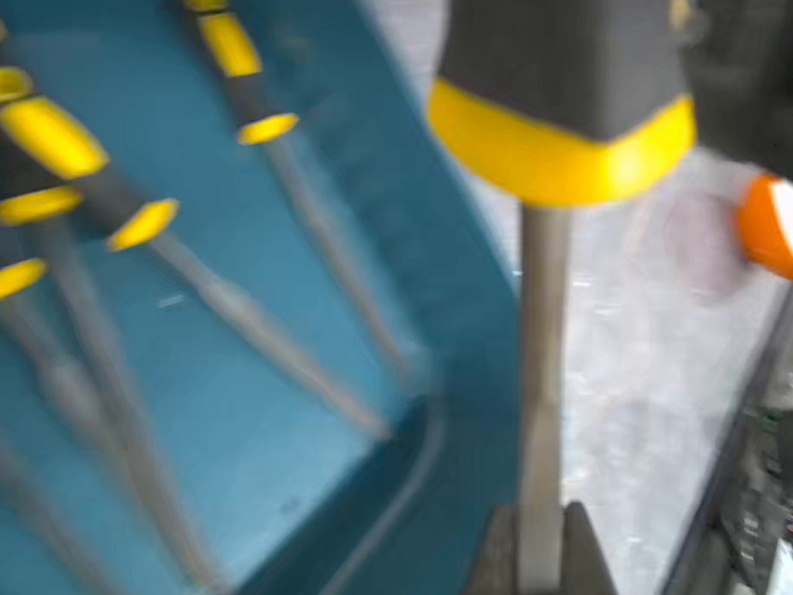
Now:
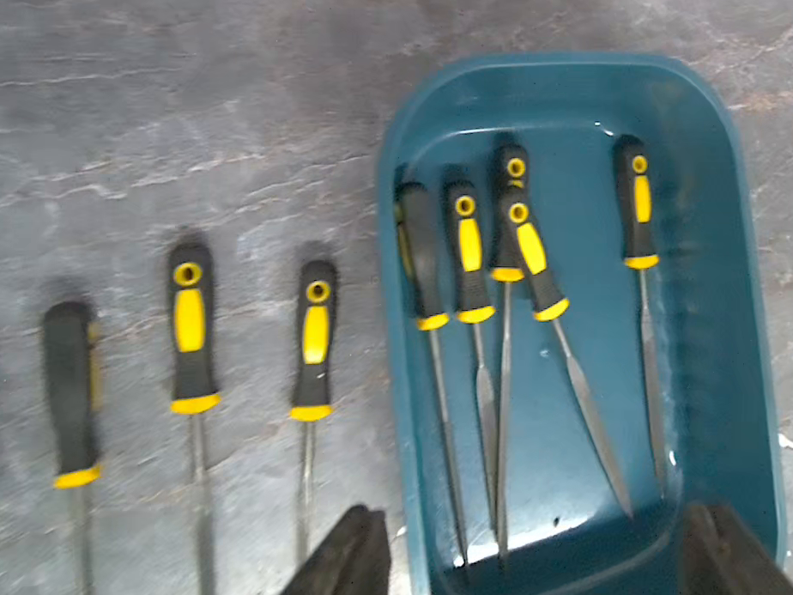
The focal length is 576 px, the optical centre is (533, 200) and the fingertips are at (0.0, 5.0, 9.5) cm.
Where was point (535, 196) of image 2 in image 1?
[36, 62]
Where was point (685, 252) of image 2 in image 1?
[319, 96]
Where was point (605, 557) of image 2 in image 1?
[378, 502]
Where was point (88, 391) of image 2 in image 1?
out of view
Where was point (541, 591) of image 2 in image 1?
out of view
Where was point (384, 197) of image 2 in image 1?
out of view
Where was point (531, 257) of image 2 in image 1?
[63, 150]
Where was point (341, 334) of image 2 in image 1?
out of view
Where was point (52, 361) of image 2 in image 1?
out of view
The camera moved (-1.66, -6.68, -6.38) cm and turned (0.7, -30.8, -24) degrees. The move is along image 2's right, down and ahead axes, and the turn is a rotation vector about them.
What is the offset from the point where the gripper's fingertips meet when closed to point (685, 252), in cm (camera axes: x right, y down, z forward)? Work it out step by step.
Match in image 1: (319, 96)
Lens distortion: small
With the camera's turn undone = (319, 96) rotated by (-0.7, 30.8, 24) degrees = (688, 95)
Shift in y = 95 - 252 = -157 px
Pixels from centre = 95 - 200 = -105 px
Depth = (focal length * move down - pixels from centre * move ahead) / shift = (576 * (-6.68) - (-105) * (-6.38)) / (-157) = (-3847.68 - 669.9) / (-157) = -4517.58 / (-157) = 28.8 cm
Right of the camera ~ 7.6 cm
Down from the camera ~ 2.4 cm
From the fingertips = (right, down, depth) - fingertips = (7.6, 2.4, 28.8) - (0.0, 5.0, 9.5) = (7.6, -2.6, 19.3) cm
Between the fingers? no
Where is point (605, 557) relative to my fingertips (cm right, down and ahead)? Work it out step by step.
Match in image 1: (378, 502)
Lens distortion: small, but non-square pixels can throw off triangulation
Depth ~ 28.9 cm
Right of the camera ~ 3.6 cm
Down from the camera ~ 16.8 cm
From the fingertips = (right, down, depth) - fingertips = (3.6, 16.8, 28.9) - (0.0, 5.0, 9.5) = (3.6, 11.8, 19.4) cm
Between the fingers? no
